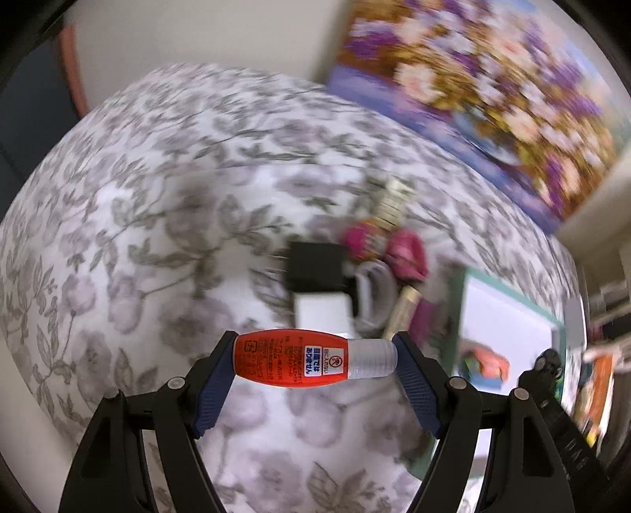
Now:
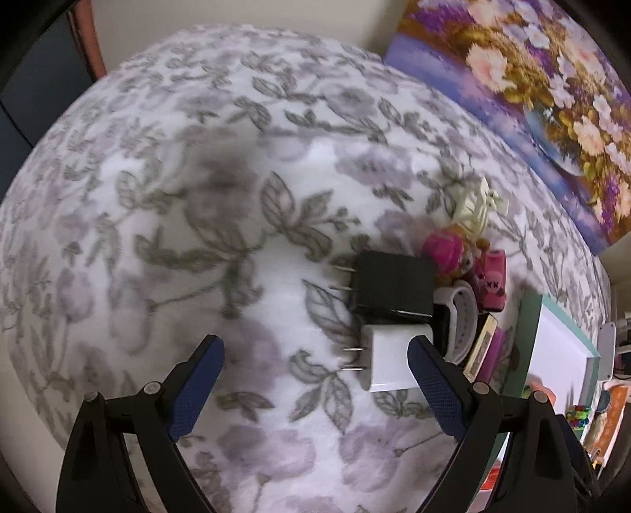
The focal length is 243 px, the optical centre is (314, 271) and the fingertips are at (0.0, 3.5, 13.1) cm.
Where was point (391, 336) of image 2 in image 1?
[314, 304]
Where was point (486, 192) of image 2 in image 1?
[394, 188]
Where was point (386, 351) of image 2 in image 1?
[311, 317]
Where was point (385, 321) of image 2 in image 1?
[309, 293]
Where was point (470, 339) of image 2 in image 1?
[390, 306]
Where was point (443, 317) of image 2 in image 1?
[356, 286]
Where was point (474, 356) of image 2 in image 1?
[396, 319]
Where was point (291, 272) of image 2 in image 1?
[241, 263]
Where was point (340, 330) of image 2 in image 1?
[277, 302]
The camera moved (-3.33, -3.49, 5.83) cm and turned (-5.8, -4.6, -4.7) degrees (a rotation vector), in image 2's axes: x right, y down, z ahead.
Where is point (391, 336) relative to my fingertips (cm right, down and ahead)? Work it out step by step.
In image 1: (314, 304)
Lens distortion: too large to triangulate
Depth by eye ≈ 13.7 cm
Right of the camera ≈ 4.6 cm
Down from the camera ≈ 3.9 cm
Offset = (right, down, depth) − fingertips = (4.6, 3.9, 13.7) − (0.0, 3.5, 13.1) = (4.6, 0.4, 0.6) cm
Between the fingers? maybe
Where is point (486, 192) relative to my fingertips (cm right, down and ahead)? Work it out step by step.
In image 1: (394, 188)
Lens distortion: too large to triangulate
Depth by eye ≈ 16.1 cm
Right of the camera ≈ 14.6 cm
Down from the camera ≈ -6.7 cm
Offset = (right, down, depth) − fingertips = (14.6, -6.7, 16.1) − (0.0, 3.5, 13.1) = (14.6, -10.2, 3.0) cm
Between the fingers? no
